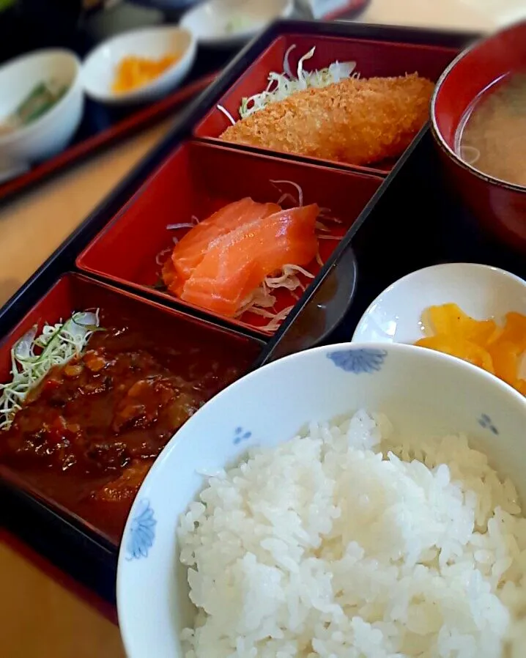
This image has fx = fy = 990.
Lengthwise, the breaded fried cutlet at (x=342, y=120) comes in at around 10.0 centimeters.
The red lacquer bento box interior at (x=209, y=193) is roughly 8.9 centimeters across.
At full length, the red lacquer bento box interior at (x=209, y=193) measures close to 14.7 centimeters.
